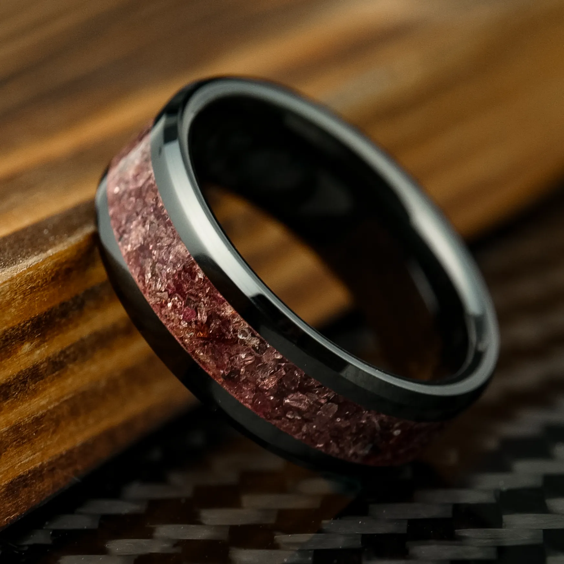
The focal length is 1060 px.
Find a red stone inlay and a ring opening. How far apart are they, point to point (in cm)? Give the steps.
Red stone inlay: pixel (236, 335), depth ~ 4.7 cm
Ring opening: pixel (327, 237), depth ~ 6.6 cm
Offset across the image ~ 0.7 cm
Depth offset = 6.6 - 4.7 = 1.9 cm
Distance = sqrt(offset across the image**2 + depth offset**2) = sqrt(0.7**2 + 1.9**2) = 2.0 cm
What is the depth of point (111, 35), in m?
0.07
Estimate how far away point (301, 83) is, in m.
0.06
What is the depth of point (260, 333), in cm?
4.6
